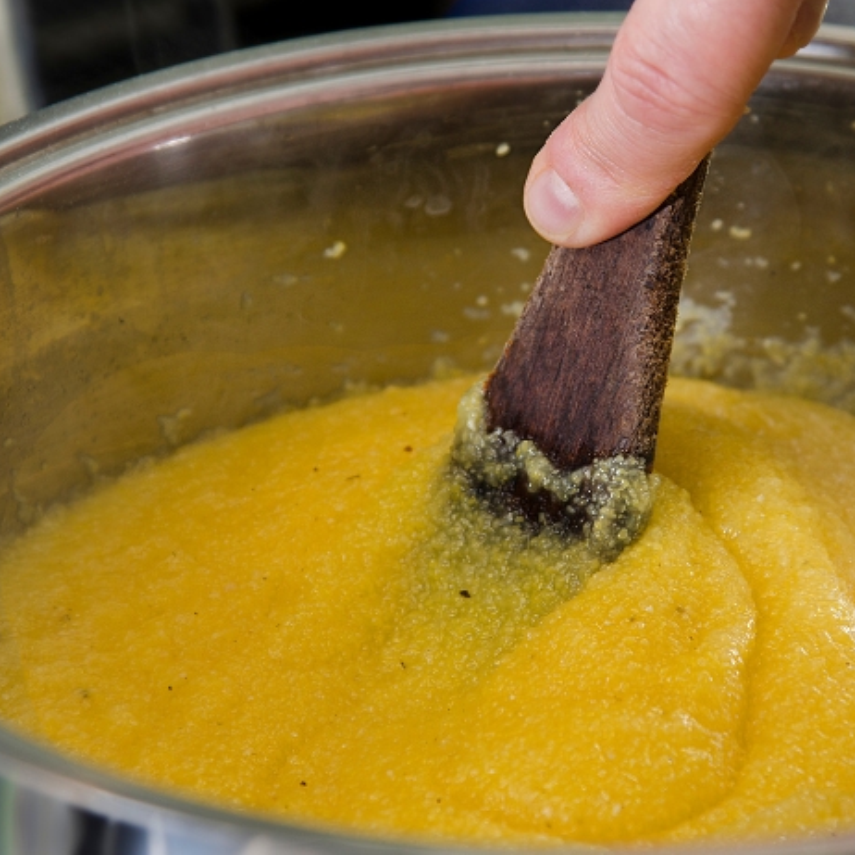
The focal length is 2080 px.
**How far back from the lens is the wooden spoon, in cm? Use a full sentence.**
From where the picture was taken, the wooden spoon is about 40.8 cm away.

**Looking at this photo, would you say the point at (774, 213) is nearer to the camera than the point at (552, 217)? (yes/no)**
No.

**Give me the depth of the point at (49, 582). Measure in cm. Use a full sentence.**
Looking through the camera, the point at (49, 582) is about 42.2 cm away.

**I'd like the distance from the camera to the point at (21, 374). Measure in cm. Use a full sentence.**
The point at (21, 374) sits 42.5 cm from the camera.

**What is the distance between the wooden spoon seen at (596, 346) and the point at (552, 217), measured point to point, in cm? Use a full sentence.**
Measured in 3D, the distance from the wooden spoon seen at (596, 346) to the point at (552, 217) is 3.6 cm.

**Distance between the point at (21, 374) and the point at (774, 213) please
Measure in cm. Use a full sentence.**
Taking depth into account, the point at (21, 374) and the point at (774, 213) are 17.0 cm apart.

